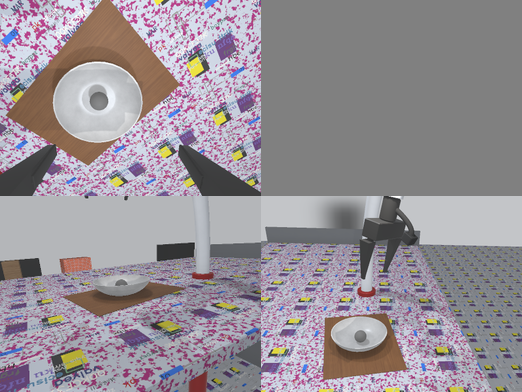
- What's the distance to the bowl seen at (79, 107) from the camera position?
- Looks like 412 millimetres.
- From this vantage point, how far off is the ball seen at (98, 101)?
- Close to 372 millimetres.
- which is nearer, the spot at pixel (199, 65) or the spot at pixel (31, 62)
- The spot at pixel (31, 62) is closer.
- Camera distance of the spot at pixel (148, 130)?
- The camera is 483 millimetres from the spot at pixel (148, 130).
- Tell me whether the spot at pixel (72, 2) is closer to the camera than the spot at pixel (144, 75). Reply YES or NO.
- YES
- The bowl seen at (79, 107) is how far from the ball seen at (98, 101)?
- Estimated: 70 millimetres.
